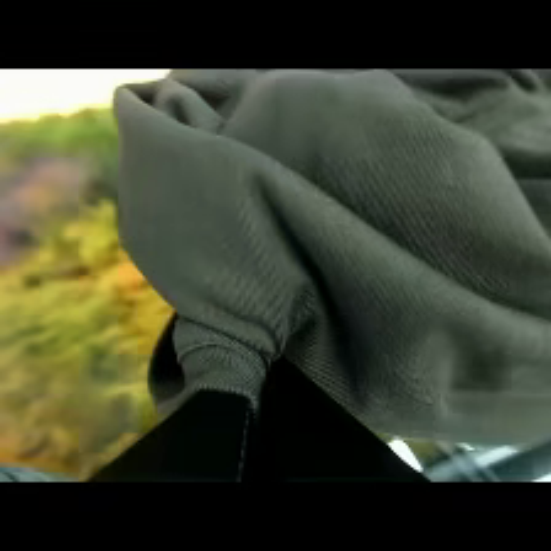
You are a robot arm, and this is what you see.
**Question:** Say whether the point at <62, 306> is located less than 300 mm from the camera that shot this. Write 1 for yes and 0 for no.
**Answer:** 1

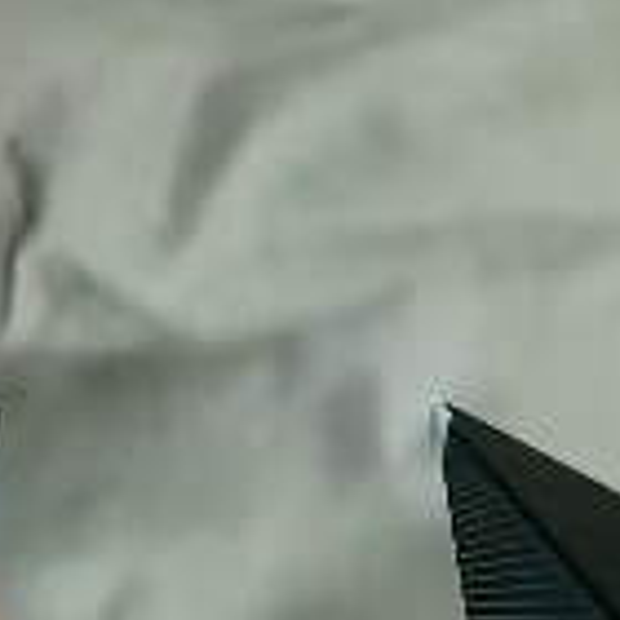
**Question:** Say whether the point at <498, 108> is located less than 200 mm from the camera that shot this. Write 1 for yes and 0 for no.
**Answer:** 0

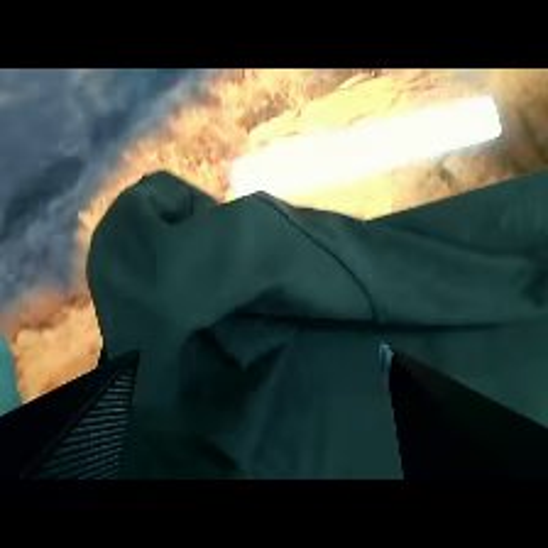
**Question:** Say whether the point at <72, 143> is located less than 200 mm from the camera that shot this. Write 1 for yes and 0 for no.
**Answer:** 0

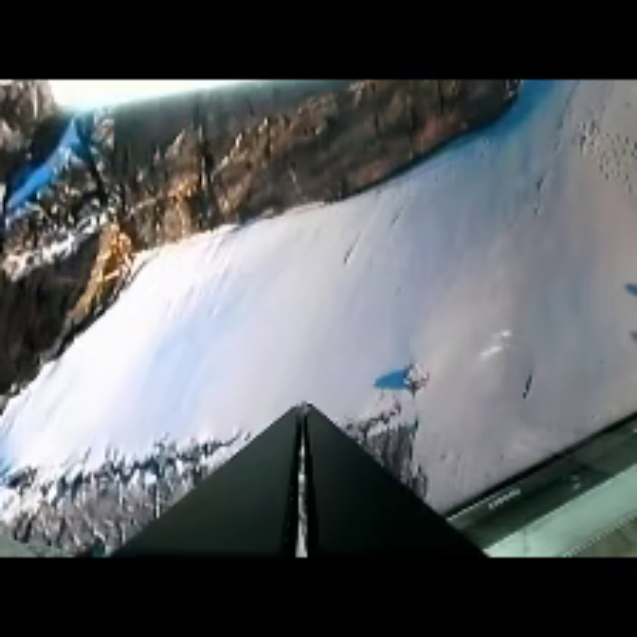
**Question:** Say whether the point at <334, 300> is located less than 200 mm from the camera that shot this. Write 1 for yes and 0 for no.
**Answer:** 0

